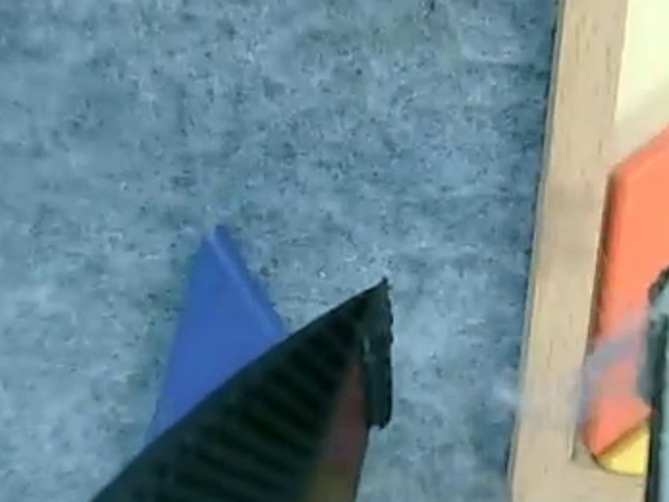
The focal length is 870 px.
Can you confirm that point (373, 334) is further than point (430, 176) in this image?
No

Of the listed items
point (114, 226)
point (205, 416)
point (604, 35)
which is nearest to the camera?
point (205, 416)

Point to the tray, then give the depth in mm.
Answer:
(592, 6), 130 mm

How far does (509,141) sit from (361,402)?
0.175ft

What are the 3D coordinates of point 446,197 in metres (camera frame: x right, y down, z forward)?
(0.019, -0.009, 0.149)

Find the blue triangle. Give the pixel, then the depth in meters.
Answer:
[216,306], 0.151 meters

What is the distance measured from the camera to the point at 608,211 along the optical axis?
0.455 ft

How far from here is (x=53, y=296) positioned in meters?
0.161

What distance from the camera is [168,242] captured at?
0.510 feet

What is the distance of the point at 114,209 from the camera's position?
0.509 ft

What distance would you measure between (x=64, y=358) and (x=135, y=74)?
2.06 inches

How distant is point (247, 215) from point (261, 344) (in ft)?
0.073

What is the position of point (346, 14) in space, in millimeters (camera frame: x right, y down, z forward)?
(2, -39, 143)

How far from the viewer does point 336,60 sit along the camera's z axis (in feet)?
0.477

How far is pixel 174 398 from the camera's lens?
0.522 feet

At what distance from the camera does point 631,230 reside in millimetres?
136

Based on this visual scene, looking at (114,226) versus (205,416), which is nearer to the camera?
(205,416)

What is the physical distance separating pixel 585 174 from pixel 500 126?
0.017 metres

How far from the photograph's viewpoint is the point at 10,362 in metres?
0.165
